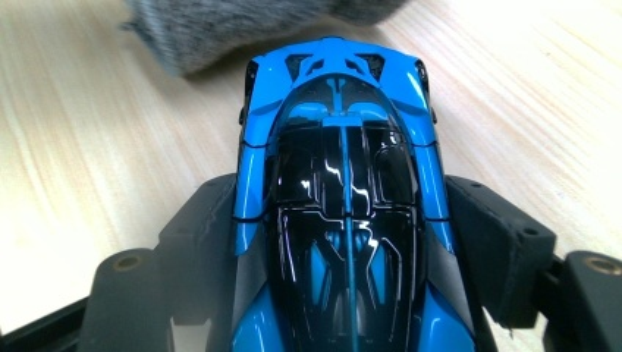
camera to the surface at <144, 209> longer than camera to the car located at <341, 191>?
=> yes
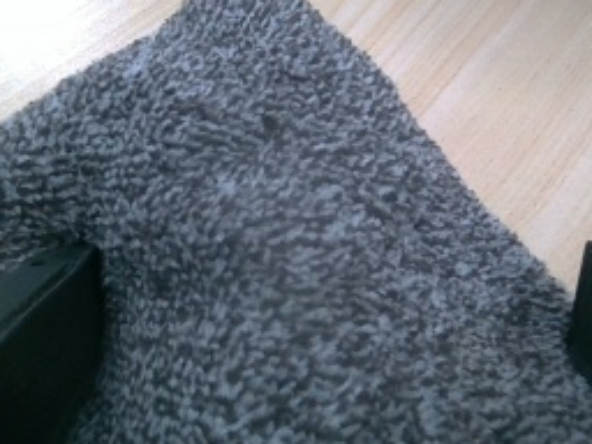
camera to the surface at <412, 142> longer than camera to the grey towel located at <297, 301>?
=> yes
